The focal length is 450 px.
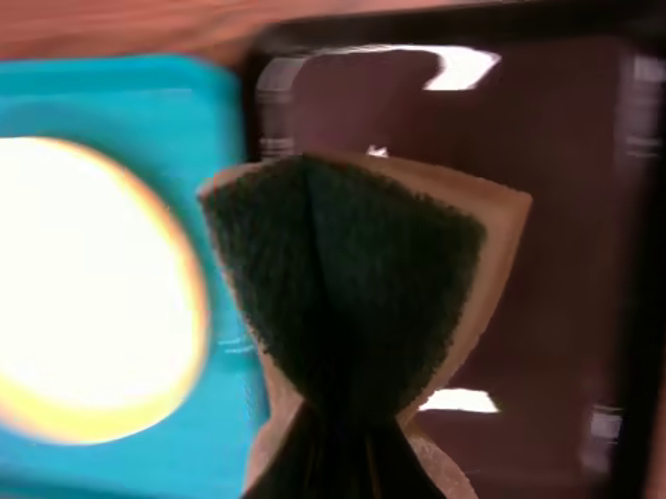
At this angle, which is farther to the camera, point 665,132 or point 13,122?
point 13,122

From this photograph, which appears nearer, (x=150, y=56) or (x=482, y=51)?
(x=482, y=51)

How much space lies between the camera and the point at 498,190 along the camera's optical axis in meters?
0.216

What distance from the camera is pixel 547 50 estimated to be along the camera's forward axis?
19.5 cm

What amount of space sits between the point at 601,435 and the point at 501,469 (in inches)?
2.28

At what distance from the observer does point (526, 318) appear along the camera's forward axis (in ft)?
0.757

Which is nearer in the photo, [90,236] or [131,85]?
[131,85]

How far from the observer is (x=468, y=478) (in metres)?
0.265

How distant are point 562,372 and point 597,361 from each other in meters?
0.018

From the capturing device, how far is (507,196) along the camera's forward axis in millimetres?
215

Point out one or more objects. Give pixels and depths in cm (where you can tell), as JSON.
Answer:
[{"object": "plate", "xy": [57, 283], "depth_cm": 28.9}, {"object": "green sponge", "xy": [354, 270]}, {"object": "black tray", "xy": [597, 208], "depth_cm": 20.9}]

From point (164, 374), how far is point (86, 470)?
11.9 cm

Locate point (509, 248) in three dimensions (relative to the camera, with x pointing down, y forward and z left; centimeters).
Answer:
(0.0, 22.2, -8.9)

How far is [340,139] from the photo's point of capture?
0.740 ft

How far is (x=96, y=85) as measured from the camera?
9.74 inches

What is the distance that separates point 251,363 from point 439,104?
182 mm

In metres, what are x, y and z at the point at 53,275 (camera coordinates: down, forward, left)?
(0.016, 0.288, 0.177)

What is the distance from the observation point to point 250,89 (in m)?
0.230
